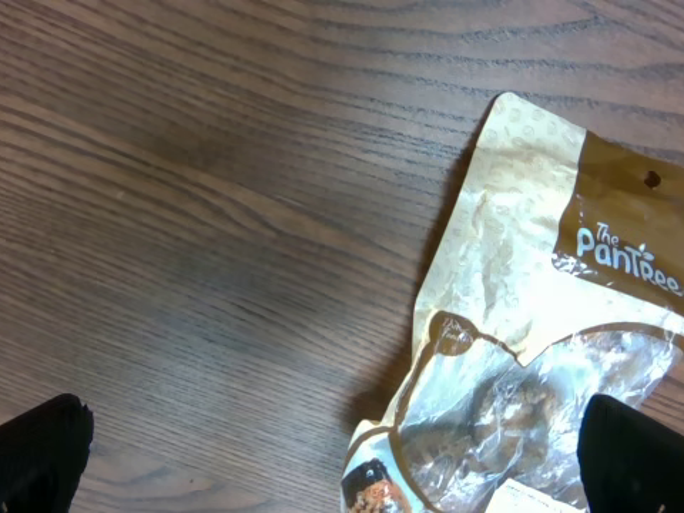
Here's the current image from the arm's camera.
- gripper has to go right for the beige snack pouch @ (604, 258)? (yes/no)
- Yes
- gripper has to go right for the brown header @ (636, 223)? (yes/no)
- Yes
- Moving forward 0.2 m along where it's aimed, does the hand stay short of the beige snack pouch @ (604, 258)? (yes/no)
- No
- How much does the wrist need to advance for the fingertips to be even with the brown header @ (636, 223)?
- Approx. 113 mm
